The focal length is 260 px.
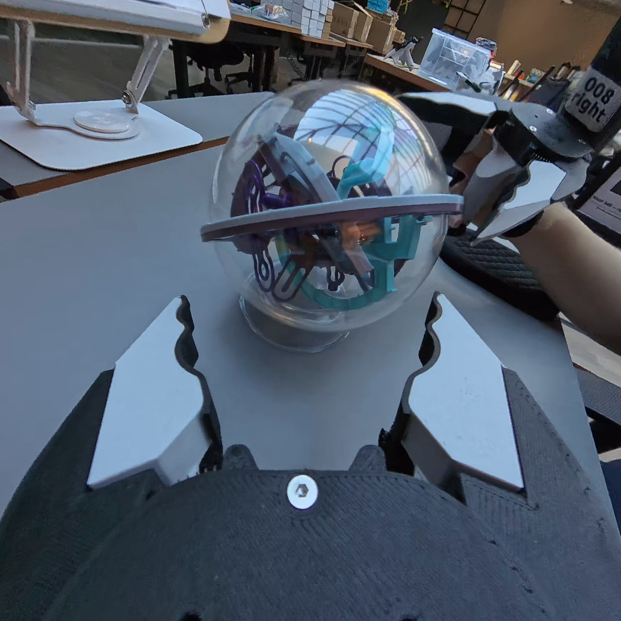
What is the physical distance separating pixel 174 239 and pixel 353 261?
22.6 centimetres

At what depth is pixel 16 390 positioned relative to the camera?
155 mm

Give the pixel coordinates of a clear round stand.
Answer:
[295,336]

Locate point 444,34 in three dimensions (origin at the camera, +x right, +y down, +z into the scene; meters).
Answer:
(0.752, -1.544, 1.457)

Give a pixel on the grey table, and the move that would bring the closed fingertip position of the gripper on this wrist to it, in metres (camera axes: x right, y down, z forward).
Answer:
(101, 268), offset (-0.180, -0.021, 0.072)

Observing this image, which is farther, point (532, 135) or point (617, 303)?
point (617, 303)

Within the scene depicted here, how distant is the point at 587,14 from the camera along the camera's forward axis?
4701 mm

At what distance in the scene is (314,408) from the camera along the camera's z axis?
196 millimetres

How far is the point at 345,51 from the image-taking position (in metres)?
3.404

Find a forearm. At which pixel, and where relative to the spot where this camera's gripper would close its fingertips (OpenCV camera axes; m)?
(571,268), offset (0.300, -0.033, 0.147)

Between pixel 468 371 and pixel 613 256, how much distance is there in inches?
14.45

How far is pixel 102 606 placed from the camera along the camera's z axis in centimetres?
3.8

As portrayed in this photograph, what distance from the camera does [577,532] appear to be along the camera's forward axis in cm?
4.8

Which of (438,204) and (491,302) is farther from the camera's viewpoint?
(491,302)

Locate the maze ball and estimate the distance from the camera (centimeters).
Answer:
(329, 208), 10.1 centimeters

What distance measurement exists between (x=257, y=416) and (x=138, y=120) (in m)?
0.489

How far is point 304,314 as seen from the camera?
145mm

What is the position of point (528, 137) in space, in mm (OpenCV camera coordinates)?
(176, -140, 211)

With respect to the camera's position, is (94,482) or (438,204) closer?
(94,482)

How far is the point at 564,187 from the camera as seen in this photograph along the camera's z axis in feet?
0.620

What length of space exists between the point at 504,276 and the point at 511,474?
387 mm
